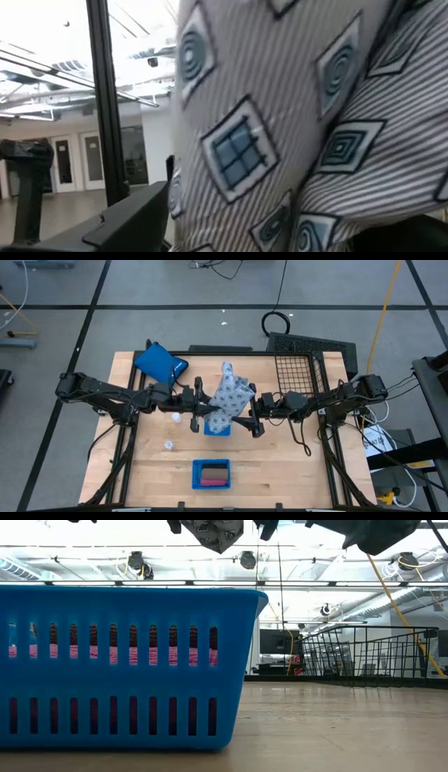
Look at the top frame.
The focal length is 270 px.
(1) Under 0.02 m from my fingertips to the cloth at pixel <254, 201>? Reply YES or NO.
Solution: NO.
